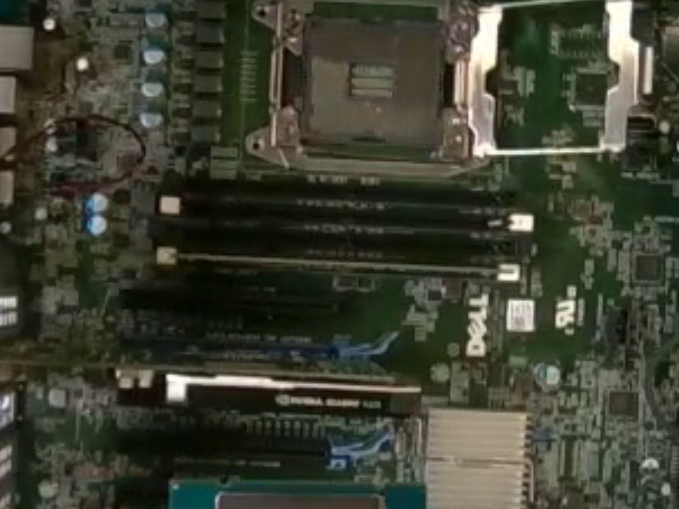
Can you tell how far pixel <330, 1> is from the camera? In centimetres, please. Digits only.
38.3
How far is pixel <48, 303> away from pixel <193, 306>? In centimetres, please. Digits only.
6.3
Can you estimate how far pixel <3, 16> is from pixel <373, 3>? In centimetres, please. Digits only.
15.4
